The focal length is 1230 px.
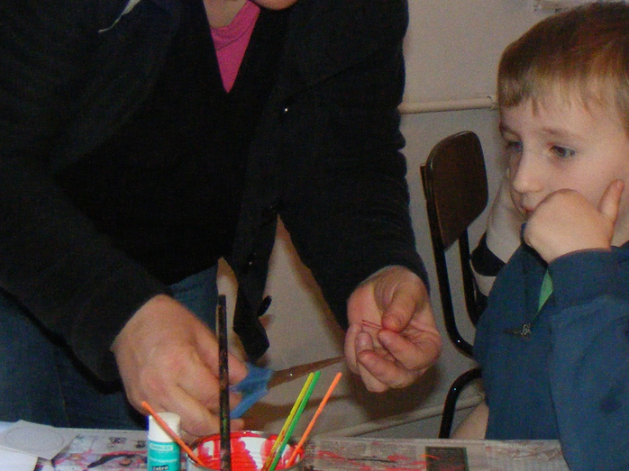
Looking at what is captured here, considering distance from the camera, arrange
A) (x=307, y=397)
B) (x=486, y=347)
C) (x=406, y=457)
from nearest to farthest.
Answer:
(x=307, y=397)
(x=406, y=457)
(x=486, y=347)

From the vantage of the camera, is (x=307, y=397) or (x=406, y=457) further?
(x=406, y=457)

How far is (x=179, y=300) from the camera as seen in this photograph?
1.40 meters

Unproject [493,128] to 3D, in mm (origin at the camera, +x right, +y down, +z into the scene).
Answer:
(434, -260, 2957)

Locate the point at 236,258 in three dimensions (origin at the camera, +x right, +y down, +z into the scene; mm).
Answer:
(-87, 25, 1374)

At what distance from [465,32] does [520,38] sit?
1.43 meters

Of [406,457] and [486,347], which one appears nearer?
[406,457]

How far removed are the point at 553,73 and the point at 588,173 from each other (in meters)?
0.12

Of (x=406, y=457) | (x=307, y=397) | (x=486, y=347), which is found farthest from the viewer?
(x=486, y=347)

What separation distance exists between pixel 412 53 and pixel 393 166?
139 cm

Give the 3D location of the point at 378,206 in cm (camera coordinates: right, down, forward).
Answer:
(7, -3, 136)

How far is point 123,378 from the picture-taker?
1.04 m

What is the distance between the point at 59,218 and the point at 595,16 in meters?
0.68

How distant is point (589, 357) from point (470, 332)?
194cm

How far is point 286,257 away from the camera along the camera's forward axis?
2.65 meters

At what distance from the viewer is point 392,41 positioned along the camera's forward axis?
1352 mm

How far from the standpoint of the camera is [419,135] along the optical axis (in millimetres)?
2831

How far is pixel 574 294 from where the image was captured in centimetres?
113

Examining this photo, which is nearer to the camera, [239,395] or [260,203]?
[239,395]

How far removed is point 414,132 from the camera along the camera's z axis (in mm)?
2815

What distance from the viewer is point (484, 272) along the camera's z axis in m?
2.06

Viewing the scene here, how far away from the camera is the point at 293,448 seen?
38.7 inches

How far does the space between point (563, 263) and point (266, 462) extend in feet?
1.14
